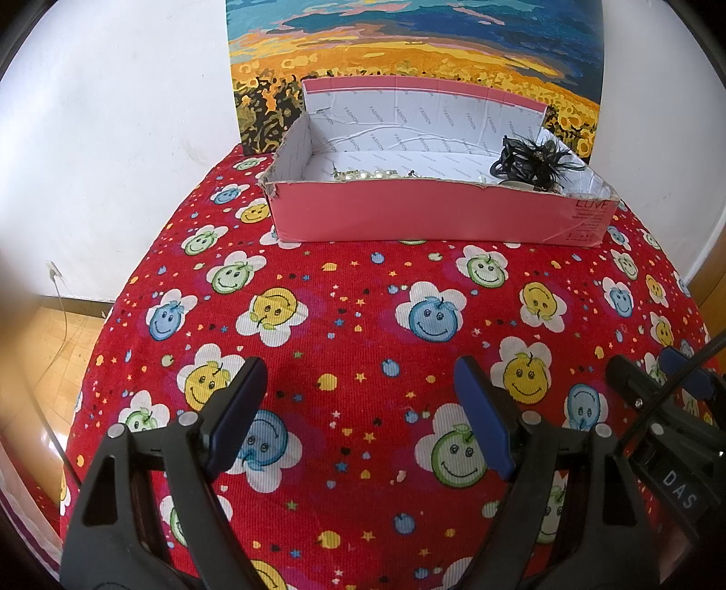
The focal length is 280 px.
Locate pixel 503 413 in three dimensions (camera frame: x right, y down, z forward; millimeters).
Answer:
(44, 37, 70)

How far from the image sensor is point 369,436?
0.350 feet

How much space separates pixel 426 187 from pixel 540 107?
0.757 ft

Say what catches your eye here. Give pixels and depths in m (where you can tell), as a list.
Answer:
- red cloth (354,317): 0.147 m
- pink cardboard box (431,218): 0.166 m
- sunflower painting (408,59): 0.228 m
- pearl string (374,175)

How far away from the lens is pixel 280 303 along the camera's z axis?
153mm

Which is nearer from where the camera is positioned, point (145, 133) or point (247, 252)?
point (247, 252)

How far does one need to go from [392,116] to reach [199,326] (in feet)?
0.88

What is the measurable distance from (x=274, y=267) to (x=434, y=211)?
106mm

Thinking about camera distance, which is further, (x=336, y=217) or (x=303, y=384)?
(x=336, y=217)

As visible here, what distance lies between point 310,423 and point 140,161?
21.24 inches

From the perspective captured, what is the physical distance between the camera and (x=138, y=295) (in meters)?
0.16

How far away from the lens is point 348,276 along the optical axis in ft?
0.54

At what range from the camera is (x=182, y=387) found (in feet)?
0.39

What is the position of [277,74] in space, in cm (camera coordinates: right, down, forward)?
(-9.4, -25.0, 24.2)

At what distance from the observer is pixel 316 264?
0.17 meters

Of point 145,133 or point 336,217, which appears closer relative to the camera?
point 336,217

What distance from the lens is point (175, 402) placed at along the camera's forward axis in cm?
11.4

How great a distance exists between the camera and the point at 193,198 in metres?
0.25
